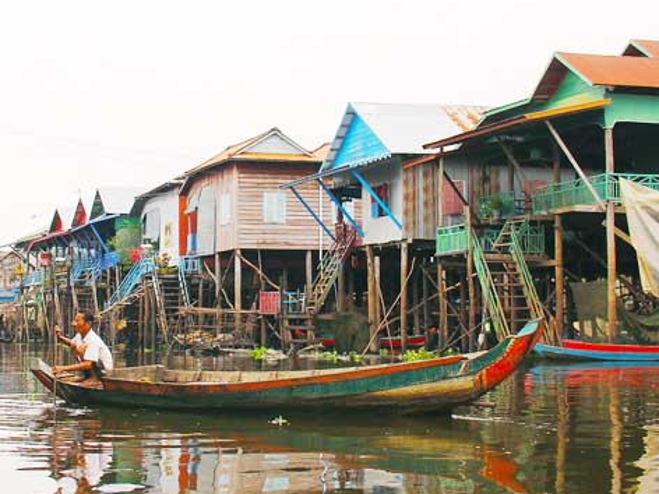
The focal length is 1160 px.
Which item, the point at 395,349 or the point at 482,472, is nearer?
the point at 482,472

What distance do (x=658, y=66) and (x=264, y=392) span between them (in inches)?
564

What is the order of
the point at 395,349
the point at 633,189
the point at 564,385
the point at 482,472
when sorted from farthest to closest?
1. the point at 395,349
2. the point at 633,189
3. the point at 564,385
4. the point at 482,472

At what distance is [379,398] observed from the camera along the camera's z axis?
1244 cm

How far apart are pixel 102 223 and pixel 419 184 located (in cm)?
2197

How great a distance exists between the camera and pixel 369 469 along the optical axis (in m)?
9.19

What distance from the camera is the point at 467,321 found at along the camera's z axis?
95.5 feet

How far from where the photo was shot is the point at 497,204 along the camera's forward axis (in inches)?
973

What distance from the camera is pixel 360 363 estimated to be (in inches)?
956

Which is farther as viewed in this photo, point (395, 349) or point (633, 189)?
point (395, 349)

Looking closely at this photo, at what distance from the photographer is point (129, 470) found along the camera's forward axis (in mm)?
9263

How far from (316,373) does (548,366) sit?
10.6 meters

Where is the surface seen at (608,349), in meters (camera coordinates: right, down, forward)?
(5.09, 1.88, 21.80)

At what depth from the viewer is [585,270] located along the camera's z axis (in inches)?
1172

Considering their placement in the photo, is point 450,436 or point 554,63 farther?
point 554,63

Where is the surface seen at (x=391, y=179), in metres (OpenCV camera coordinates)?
(1.50, -1.65, 28.50)

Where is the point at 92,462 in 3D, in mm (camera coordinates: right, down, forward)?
(-2009, 1834, 9765)

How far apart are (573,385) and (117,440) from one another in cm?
845

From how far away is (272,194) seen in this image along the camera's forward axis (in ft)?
110

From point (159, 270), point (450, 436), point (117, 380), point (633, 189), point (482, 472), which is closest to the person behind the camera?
point (482, 472)

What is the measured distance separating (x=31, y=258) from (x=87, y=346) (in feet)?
162

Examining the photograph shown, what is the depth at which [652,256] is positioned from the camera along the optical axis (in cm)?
2231

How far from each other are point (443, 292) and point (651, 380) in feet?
27.5
